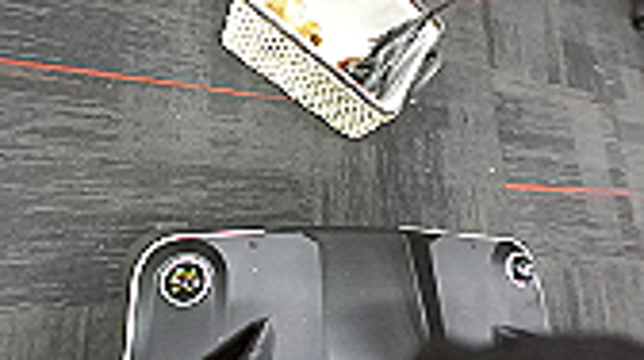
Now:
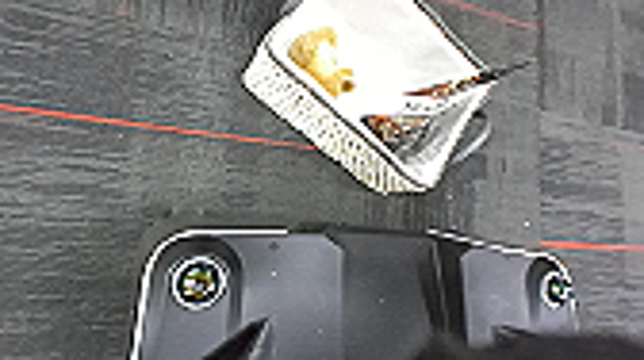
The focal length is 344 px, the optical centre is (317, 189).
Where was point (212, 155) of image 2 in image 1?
[197, 105]
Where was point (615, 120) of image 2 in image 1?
[560, 79]
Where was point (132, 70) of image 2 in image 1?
[120, 31]
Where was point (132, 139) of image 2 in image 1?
[122, 90]
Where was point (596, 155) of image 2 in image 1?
[546, 108]
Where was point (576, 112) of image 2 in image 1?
[524, 72]
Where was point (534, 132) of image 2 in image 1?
[489, 88]
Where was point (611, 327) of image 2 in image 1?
[579, 262]
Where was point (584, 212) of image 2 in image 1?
[542, 159]
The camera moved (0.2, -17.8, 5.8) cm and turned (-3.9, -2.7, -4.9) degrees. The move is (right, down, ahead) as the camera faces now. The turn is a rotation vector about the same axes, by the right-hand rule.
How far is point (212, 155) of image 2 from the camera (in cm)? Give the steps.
Same point in image 1: (197, 105)
Lens distortion: small
Corrected for the turn = (197, 105) rotated by (3.9, 2.7, 4.9) degrees = (221, 72)
Shift in y = 72 - 155 = -83 px
Pixels from centre = 72 - 189 = -117 px
Depth = (focal length * move down - pixels from centre * move ahead) / shift = (344 * (-17.8) - (-117) * 5.8) / (-83) = (-6123.2 - (-678.6)) / (-83) = -5444.6 / (-83) = 65.6 cm
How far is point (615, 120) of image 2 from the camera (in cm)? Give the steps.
Same point in image 1: (560, 79)
Lens distortion: small
Corrected for the turn = (560, 79) rotated by (3.9, 2.7, 4.9) degrees = (601, 71)
Shift in y = 71 - 120 = -49 px
Pixels from centre = 71 - 189 = -118 px
Depth = (focal length * move down - pixels from centre * move ahead) / shift = (344 * (-17.8) - (-118) * 5.8) / (-49) = (-6123.2 - (-684.4)) / (-49) = -5438.8 / (-49) = 111.0 cm
